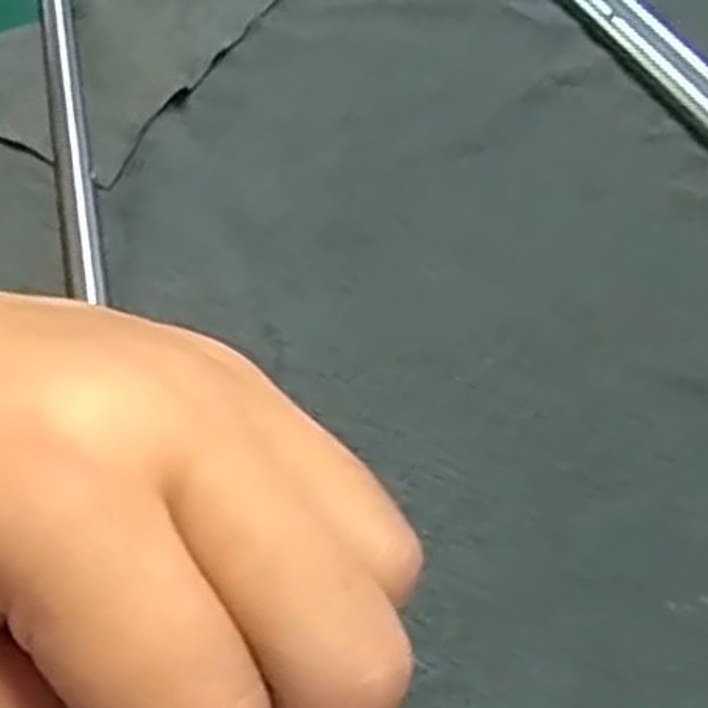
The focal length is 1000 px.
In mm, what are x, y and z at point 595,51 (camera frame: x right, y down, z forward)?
(62, -79, 265)

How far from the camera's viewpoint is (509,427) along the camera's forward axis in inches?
7.82

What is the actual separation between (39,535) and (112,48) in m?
0.16

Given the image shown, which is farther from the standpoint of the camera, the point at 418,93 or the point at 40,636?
the point at 418,93

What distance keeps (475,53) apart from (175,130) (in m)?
0.08

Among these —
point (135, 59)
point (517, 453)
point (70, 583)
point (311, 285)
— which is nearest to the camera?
point (70, 583)

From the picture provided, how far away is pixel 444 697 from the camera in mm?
164

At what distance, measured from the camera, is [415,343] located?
209 millimetres

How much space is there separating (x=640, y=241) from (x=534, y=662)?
0.10 meters

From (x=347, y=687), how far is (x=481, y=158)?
0.484ft

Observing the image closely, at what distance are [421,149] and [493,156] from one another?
0.056 ft

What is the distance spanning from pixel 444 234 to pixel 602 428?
0.06 meters

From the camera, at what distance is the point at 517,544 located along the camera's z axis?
0.596ft

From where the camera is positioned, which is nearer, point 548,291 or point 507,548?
point 507,548

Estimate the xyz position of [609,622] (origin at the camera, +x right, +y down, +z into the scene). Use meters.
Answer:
(0.043, 0.045, 0.174)

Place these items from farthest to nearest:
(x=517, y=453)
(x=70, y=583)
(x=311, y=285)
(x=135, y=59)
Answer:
(x=135, y=59)
(x=311, y=285)
(x=517, y=453)
(x=70, y=583)

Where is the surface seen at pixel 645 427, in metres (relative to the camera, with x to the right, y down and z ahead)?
(0.056, 0.014, 0.200)

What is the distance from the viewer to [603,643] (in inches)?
6.75

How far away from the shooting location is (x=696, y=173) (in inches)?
9.60

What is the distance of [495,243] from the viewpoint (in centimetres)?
22.4

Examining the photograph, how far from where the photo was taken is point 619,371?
208 millimetres

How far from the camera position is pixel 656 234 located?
0.23 m

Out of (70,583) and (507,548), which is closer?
(70,583)
